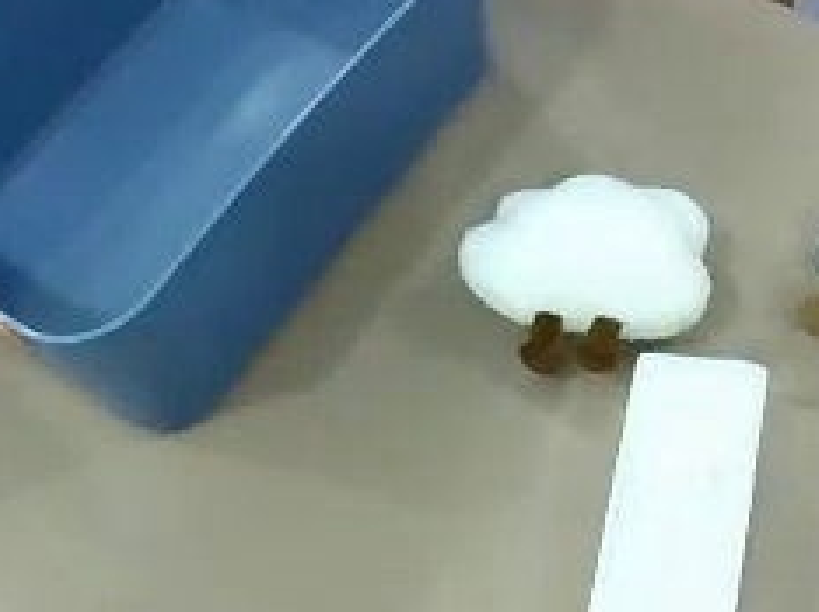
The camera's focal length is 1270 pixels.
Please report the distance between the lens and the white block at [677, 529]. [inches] 16.3 in
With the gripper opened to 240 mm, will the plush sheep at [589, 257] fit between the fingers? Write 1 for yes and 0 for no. 1
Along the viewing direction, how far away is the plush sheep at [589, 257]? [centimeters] 50.2 cm
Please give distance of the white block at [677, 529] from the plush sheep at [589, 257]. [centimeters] 13.4 cm
